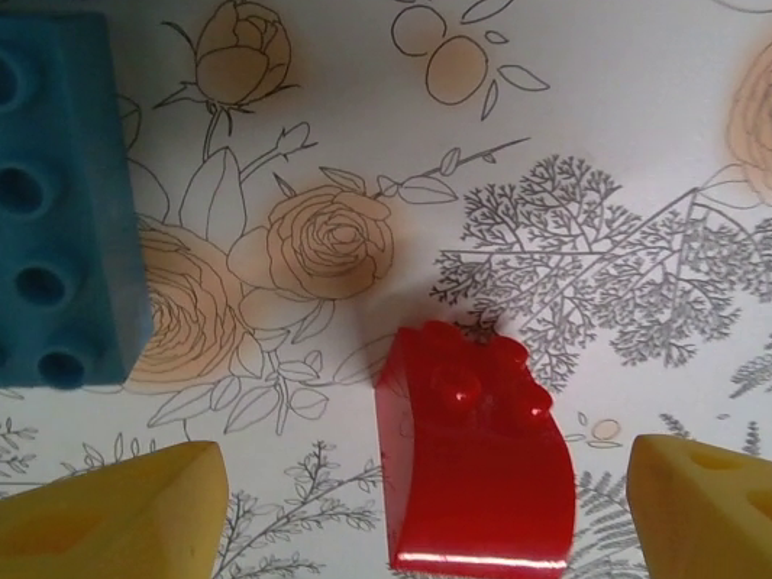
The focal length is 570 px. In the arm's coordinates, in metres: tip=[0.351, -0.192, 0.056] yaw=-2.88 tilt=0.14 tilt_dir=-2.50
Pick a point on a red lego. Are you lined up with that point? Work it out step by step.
Red lego: pixel (477, 465)
Spot straight below the gripper: (422, 441)
Error right in the image ≈ 0.009 m
Error up in the image ≈ -0.005 m
Image right, in the arm's axes = (cos(yaw), sin(yaw)) = (cos(-2.88), sin(-2.88)) = (-0.966, -0.259)
Image up, in the arm's axes = (-sin(yaw), cos(yaw)) = (0.259, -0.966)
Move = error right × image right + error up × image up = 0.009 × (-0.966, -0.259) + (-0.005) × (0.259, -0.966) = (-0.010, 0.002) m
Target = tip + move = (0.351, -0.192) + (-0.010, 0.002) = (0.341, -0.190) m
Length of the move = √((-0.010)² + 0.002²) = 0.010 m
Lined up (within 0.02 m)? 0.010 < 0.02, so yes
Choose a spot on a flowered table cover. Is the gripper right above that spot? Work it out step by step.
Flowered table cover: pixel (577, 132)
Spot straight below the gripper: (422, 441)
Error right in the image ≈ 0.037 m
Error up in the image ≈ 0.047 m
Image right, in the arm's axes = (cos(yaw), sin(yaw)) = (cos(-2.88), sin(-2.88)) = (-0.966, -0.259)
Image up, in the arm's axes = (-sin(yaw), cos(yaw)) = (0.259, -0.966)
Move = error right × image right + error up × image up = 0.037 × (-0.966, -0.259) + 0.047 × (0.259, -0.966) = (-0.024, -0.055) m
Target = tip + move = (0.351, -0.192) + (-0.024, -0.055) = (0.327, -0.247) m
Length of the move = √((-0.024)² + (-0.055)²) = 0.060 m
Lined up (within 0.02 m)? 0.060 ≥ 0.02, so no
